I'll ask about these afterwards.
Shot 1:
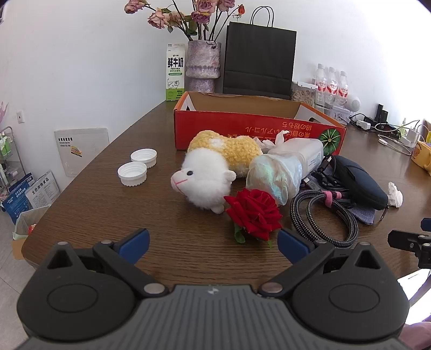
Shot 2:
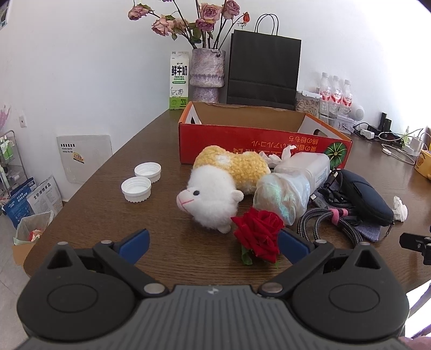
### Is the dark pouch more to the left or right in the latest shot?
Right

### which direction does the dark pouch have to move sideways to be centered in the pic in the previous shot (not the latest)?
Left

